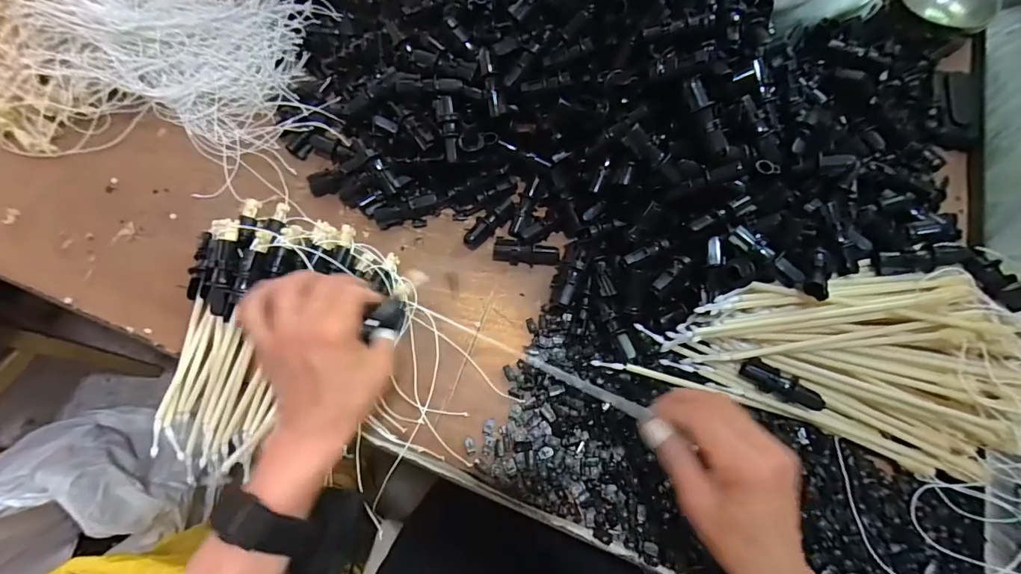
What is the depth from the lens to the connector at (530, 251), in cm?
46.6
